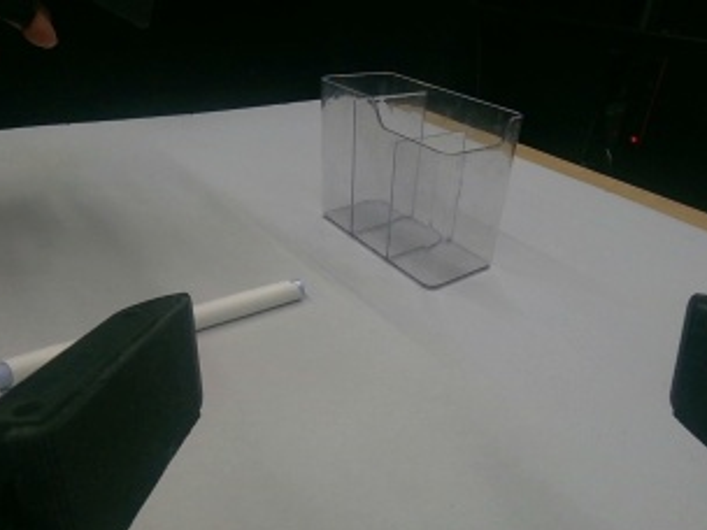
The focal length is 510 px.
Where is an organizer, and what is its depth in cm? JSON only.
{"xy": [419, 203], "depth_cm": 28.7}
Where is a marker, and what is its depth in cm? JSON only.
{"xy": [243, 305], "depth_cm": 26.8}
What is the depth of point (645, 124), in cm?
201.0
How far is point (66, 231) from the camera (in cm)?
33.4
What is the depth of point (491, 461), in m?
0.203
